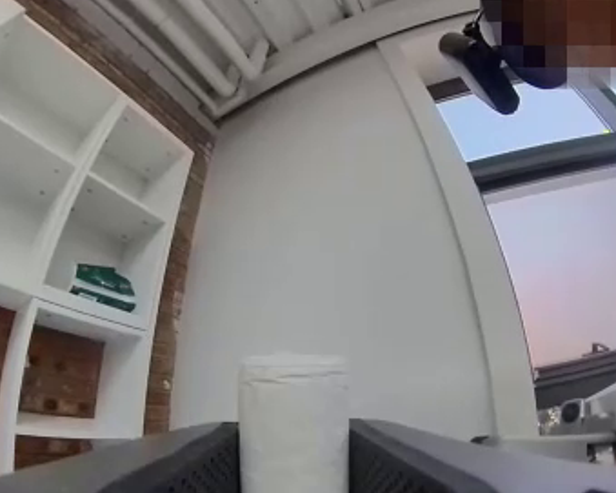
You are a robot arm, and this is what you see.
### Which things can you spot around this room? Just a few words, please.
White shelves, brick wall, ceiling pipes, window, white cylinder, green item

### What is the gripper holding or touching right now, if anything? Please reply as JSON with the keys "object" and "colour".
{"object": "cylinder", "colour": "white"}

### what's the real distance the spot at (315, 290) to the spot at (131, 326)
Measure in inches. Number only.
21.3

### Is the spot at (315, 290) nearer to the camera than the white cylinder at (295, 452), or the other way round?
white cylinder at (295, 452)

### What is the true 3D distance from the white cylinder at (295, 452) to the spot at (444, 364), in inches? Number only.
25.4

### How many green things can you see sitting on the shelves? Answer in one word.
One

